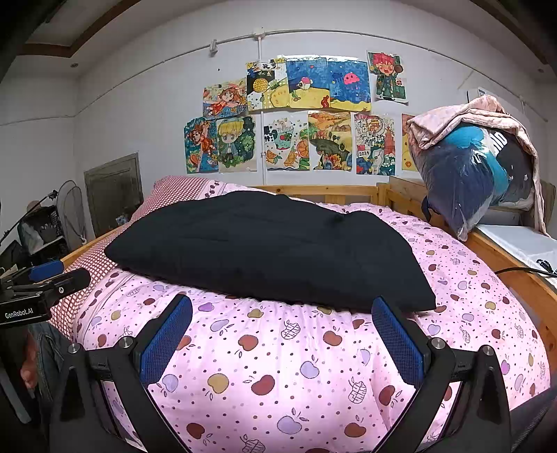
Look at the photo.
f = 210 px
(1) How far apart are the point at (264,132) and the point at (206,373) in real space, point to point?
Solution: 122.7 centimeters
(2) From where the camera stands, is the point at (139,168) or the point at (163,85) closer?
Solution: the point at (163,85)
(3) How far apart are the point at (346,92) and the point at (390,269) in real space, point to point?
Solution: 116.1 centimeters
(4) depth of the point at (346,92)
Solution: 99.5 centimeters
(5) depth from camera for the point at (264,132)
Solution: 115.3 centimeters
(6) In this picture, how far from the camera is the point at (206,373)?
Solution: 15.8 centimeters
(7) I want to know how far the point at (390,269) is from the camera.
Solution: 24.6 centimeters
